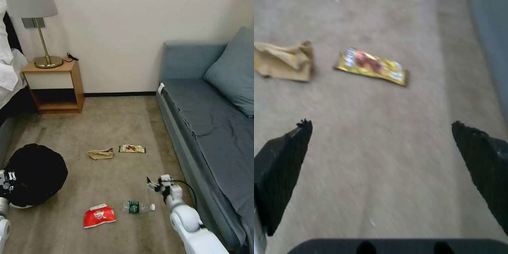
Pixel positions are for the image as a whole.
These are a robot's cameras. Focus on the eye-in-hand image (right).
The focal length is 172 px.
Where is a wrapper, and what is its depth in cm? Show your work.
Pixel: (372, 67)
Edges: (339, 57), (406, 76)
Apparent span = sqrt((406 - 339)**2 + (76 - 57)**2) = 70 px
Actual span ~ 19.6 cm
Depth = focal length * actual span / apparent span = 172 * 19.6 / 70 = 48.2 cm
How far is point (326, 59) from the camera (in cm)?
50.9
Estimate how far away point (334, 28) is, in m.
0.60
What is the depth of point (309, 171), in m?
0.33
